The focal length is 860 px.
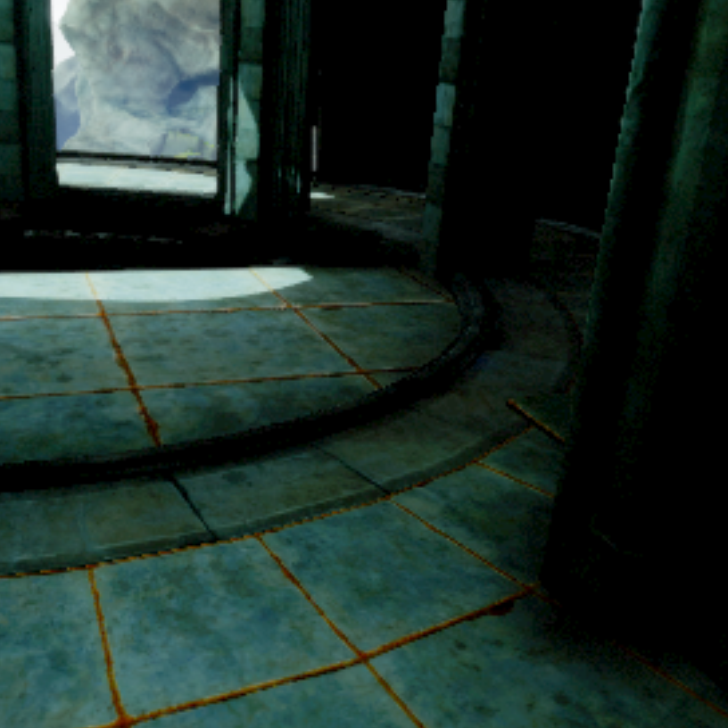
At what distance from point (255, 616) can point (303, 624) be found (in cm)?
19

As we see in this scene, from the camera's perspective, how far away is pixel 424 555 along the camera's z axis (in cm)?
387

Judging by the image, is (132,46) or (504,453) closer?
(504,453)

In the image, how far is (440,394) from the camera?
18.8 feet

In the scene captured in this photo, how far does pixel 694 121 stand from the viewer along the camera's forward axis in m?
2.97

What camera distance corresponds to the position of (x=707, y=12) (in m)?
2.88

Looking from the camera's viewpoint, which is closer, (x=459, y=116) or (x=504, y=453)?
(x=504, y=453)

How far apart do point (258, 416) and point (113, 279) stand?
3.33 metres

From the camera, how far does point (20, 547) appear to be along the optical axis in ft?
12.0

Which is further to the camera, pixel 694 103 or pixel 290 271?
pixel 290 271

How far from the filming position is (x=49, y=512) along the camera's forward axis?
3933mm

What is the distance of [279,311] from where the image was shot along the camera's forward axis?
7423 mm

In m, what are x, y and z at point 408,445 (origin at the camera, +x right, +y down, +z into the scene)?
(0.25, 0.47, 4.94)

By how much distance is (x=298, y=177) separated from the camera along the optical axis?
1094cm

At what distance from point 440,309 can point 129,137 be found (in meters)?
46.3

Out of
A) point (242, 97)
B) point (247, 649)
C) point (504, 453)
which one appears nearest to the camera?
point (247, 649)

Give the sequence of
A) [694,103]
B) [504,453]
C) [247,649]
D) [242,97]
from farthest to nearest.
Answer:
[242,97], [504,453], [247,649], [694,103]

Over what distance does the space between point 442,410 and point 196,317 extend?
2.58m

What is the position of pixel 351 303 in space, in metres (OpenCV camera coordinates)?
(-0.12, -0.56, 7.84)

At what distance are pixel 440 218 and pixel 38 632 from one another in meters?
6.37

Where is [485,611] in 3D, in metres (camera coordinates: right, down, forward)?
(0.49, 1.01, 3.52)

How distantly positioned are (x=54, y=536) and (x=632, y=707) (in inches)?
96.8

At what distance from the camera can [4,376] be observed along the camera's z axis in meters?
5.56
